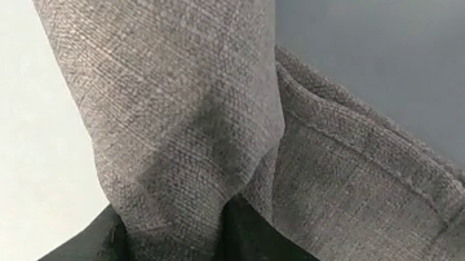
side offset the cloth at (155, 22)	left 0.4 cm
camera depth of the cloth at (155, 22)	10.2 cm
